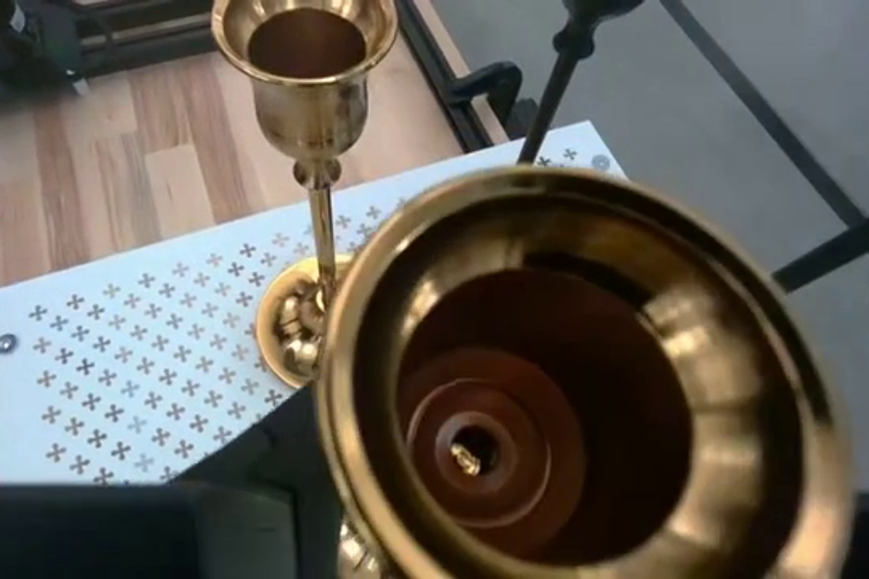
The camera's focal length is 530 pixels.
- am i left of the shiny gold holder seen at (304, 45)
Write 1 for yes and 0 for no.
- 0
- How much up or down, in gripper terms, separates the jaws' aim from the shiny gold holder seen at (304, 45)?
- 6 centimeters up
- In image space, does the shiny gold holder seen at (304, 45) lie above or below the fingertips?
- above
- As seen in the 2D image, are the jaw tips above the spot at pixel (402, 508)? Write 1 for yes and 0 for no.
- 1
